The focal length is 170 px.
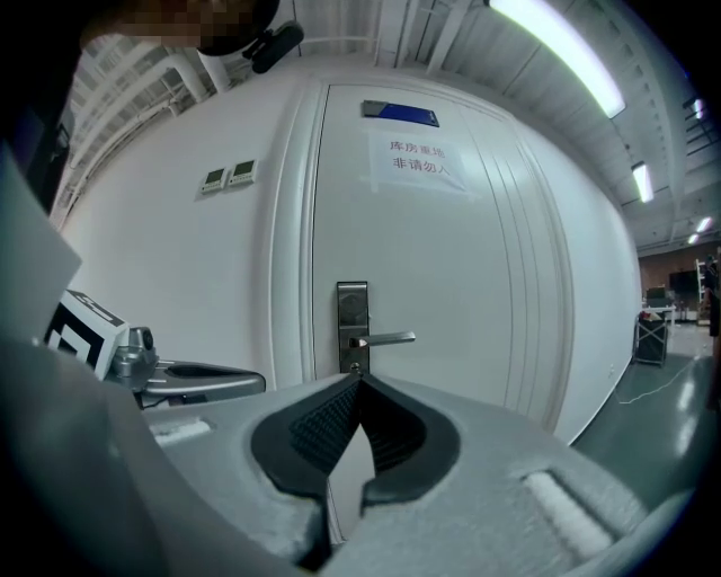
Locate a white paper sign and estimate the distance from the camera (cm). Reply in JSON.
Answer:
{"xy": [425, 159], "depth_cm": 43.2}

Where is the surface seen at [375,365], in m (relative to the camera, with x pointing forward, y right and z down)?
(0.374, 0.034, 0.181)

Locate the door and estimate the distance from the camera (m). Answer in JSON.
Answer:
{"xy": [451, 259], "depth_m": 0.408}

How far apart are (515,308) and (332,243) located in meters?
0.555

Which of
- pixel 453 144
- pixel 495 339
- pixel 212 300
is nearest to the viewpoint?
pixel 212 300

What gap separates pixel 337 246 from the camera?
0.395m

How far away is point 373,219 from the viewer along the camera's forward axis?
1.330ft

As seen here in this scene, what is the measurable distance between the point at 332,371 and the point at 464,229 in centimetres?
50.3

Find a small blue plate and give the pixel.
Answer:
(401, 111)

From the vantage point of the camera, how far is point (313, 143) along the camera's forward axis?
0.410m

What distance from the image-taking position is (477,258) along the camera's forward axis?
0.412m

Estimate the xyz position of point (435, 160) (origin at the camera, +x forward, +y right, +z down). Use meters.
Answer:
(0.434, 0.232, -0.396)

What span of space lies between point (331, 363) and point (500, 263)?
539mm

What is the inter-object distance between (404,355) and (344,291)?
0.208m

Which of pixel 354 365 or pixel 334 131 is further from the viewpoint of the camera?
pixel 334 131

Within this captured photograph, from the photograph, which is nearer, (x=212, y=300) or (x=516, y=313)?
(x=212, y=300)

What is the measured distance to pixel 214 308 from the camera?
35.7cm

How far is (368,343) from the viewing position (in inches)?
12.42

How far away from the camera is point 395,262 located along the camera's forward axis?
39.9cm

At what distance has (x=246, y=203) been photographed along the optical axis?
15.09 inches
